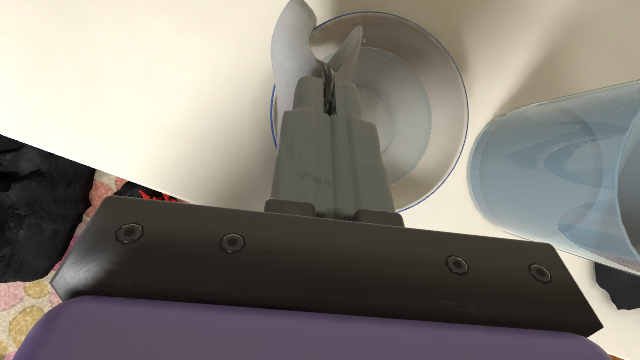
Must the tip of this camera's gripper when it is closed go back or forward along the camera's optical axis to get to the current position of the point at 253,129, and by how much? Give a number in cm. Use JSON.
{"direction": "forward", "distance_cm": 15.8}

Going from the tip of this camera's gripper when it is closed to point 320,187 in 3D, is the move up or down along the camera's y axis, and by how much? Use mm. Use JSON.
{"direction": "down", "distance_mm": 34}

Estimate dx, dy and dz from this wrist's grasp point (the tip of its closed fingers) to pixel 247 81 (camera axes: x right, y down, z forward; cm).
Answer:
(-6.6, -5.7, 15.5)

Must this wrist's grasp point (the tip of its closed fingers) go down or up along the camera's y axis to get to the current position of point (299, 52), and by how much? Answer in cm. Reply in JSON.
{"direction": "up", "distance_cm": 2.5}

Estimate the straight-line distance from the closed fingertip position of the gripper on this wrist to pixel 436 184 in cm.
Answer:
14.4

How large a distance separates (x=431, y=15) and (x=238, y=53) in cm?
18.3

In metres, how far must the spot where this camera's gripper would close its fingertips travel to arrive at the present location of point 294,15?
0.049

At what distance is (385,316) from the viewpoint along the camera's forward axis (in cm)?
5.9

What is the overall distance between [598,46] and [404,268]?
1.338 feet

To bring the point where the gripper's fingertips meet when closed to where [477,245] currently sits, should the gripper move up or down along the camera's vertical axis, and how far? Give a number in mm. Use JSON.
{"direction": "down", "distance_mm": 45}

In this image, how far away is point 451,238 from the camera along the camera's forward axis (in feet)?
0.235

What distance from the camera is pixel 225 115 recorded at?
1.000 feet

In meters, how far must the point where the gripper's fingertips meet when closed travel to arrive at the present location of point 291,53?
0.030

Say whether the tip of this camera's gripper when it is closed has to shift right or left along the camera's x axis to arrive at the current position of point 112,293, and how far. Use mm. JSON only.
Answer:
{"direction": "left", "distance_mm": 34}

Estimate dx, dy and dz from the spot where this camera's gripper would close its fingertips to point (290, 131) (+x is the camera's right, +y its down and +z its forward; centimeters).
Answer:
(-1.1, 1.6, -4.3)

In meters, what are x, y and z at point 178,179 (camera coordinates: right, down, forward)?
(-0.126, 0.000, 0.304)

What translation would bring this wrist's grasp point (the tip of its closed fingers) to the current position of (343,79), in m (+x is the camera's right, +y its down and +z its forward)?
(0.011, -0.022, 0.033)

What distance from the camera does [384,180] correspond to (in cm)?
9.7

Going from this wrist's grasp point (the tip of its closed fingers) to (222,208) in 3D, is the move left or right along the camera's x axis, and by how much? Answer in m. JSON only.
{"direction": "left", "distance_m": 0.021}

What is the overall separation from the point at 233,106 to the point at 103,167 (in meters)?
0.124
